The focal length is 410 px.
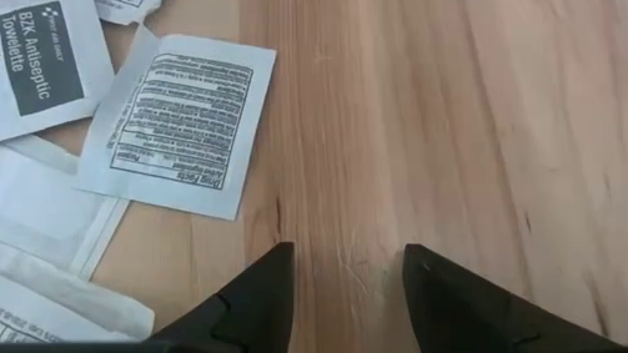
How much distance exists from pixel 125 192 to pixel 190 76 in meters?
0.040

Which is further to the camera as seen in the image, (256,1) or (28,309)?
(256,1)

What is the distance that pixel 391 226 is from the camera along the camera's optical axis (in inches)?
4.30

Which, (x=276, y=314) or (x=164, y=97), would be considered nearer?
(x=276, y=314)

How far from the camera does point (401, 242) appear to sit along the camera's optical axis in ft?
0.354

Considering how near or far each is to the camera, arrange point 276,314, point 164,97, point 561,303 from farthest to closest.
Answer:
point 164,97, point 561,303, point 276,314

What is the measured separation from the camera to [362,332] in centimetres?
10.1

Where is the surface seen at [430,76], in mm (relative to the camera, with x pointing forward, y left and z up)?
(123, -35, 30)

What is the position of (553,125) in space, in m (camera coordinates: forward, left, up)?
(0.116, -0.068, 0.015)

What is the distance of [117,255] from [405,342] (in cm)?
7.9

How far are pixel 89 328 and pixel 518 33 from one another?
14.8cm

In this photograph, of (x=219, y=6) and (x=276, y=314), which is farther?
(x=219, y=6)

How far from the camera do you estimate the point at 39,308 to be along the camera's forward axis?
107 millimetres

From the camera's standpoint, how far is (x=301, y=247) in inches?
4.29

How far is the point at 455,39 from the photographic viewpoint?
0.126 metres

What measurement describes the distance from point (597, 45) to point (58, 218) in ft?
0.545

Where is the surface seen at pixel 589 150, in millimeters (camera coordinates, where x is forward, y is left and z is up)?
(113, -77, 7)

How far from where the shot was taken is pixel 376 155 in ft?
0.380

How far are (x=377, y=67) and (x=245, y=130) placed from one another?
1.73 inches

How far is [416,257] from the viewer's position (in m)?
0.099

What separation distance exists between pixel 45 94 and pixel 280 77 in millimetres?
72

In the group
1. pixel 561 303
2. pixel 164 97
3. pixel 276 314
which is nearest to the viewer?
pixel 276 314

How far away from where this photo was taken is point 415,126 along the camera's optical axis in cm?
11.8
